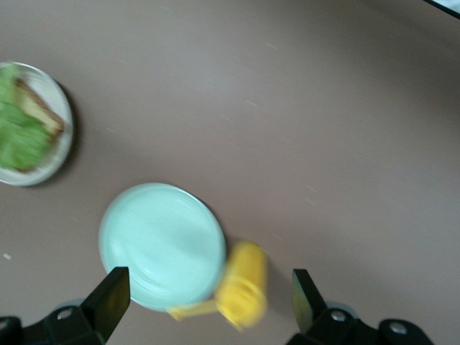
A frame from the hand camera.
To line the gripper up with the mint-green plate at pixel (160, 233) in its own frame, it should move 10.1 cm left and 7.0 cm down.
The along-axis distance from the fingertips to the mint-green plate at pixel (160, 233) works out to 28.3 cm.
